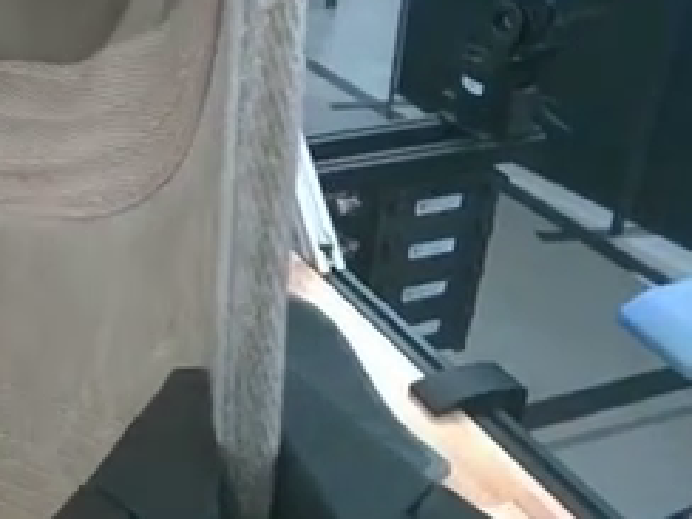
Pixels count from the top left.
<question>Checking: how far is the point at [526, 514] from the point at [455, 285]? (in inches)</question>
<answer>17</answer>
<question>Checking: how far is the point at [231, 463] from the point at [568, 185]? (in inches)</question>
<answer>113</answer>
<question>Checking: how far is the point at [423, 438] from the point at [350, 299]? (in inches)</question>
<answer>6</answer>
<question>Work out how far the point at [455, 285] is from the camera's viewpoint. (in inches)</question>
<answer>34</answer>
